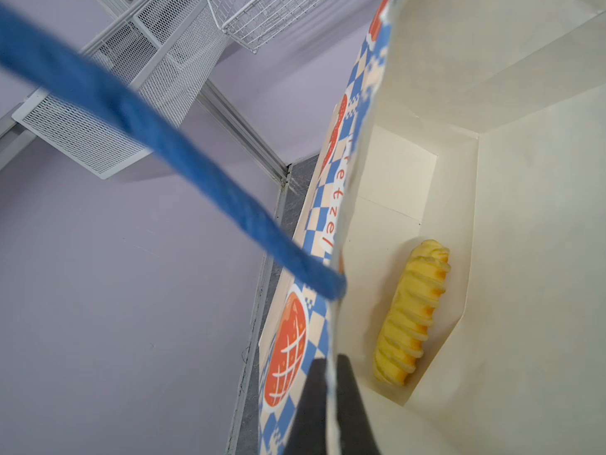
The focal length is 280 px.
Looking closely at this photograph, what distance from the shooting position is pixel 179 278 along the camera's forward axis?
0.485m

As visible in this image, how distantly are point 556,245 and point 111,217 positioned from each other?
1.665 feet

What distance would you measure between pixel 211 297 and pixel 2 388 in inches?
9.95

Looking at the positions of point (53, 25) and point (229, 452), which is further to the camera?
point (229, 452)

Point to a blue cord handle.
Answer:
(92, 94)

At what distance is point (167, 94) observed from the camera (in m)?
0.329

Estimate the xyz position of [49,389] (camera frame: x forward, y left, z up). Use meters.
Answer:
(0.341, 0.278, -0.167)

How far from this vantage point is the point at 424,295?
0.246m

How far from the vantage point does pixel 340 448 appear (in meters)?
0.063

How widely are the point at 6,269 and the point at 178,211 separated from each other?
0.704 ft

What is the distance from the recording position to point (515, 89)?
184 mm

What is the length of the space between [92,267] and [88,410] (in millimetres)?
159

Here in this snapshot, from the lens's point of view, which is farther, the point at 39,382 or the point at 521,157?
the point at 39,382

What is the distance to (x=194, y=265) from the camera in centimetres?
51.0

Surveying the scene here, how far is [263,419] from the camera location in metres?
0.119

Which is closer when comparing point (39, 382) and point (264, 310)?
point (39, 382)

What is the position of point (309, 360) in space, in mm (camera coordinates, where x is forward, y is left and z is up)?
(86, -2, -37)

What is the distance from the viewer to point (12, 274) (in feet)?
1.094
